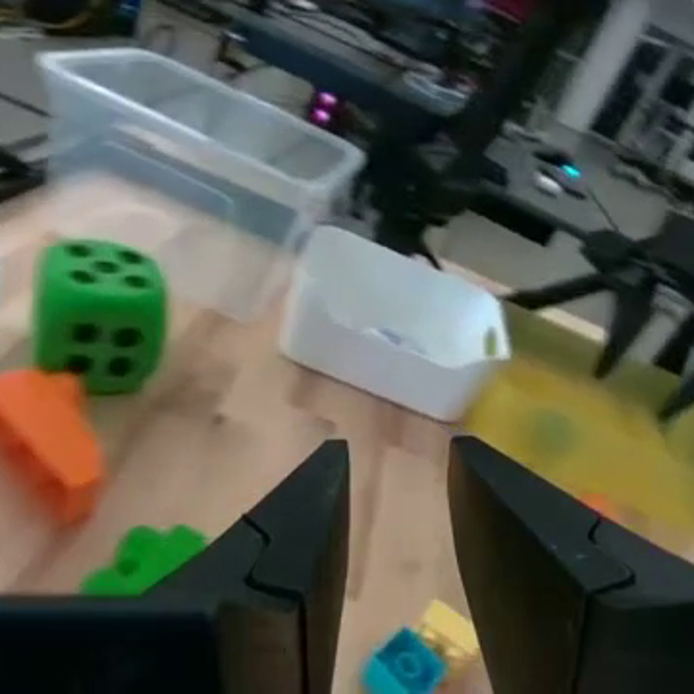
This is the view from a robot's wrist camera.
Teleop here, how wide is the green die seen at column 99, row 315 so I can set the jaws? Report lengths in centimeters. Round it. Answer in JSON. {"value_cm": 8}
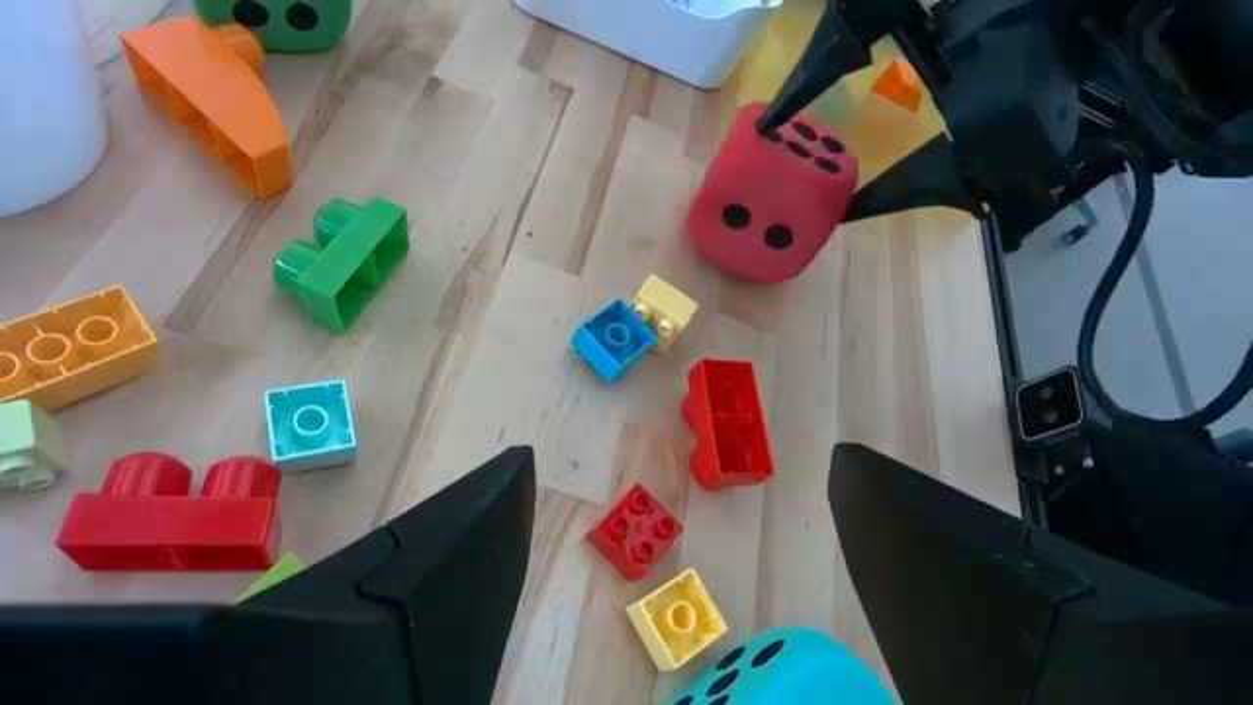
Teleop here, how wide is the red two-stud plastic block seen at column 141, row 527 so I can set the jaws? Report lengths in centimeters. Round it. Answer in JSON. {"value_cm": 4}
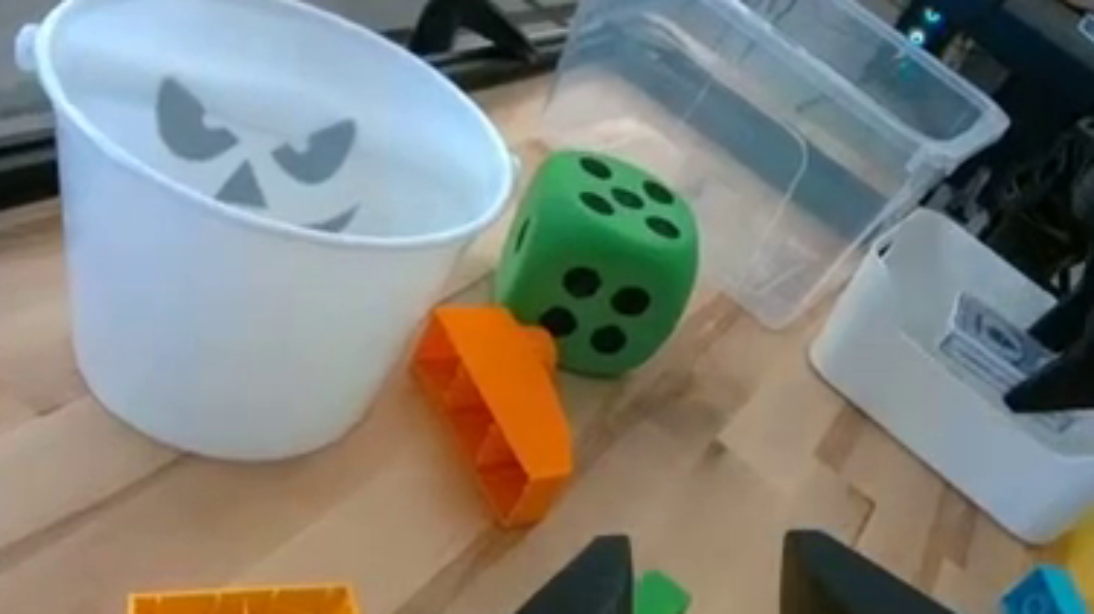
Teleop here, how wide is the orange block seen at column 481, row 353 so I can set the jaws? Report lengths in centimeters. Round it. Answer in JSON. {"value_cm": 5}
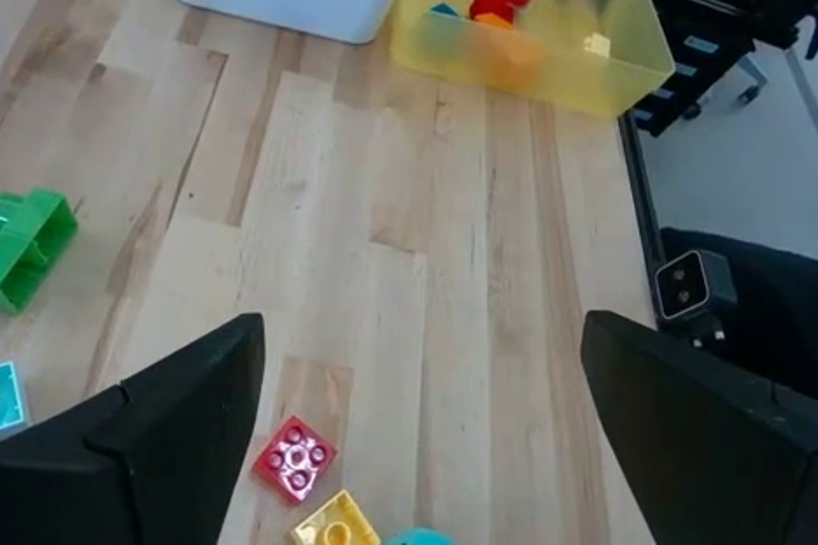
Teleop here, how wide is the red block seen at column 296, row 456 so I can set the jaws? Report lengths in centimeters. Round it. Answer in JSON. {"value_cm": 3}
